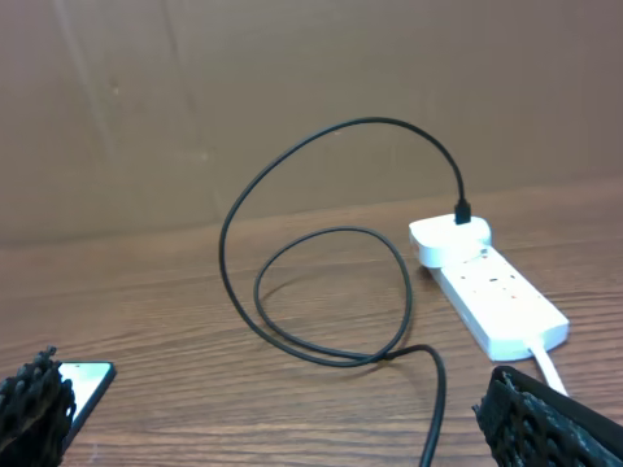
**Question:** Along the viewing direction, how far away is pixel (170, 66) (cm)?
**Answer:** Approx. 54.8 centimetres

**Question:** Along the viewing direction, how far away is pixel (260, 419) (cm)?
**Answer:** Approx. 30.9 centimetres

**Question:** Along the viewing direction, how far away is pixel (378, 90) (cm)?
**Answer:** Approx. 56.0 centimetres

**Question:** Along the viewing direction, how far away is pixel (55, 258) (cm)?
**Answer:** Approx. 61.4 centimetres

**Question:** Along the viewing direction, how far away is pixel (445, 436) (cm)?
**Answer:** Approx. 28.1 centimetres

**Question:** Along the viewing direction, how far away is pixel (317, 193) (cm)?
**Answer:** Approx. 62.7 centimetres

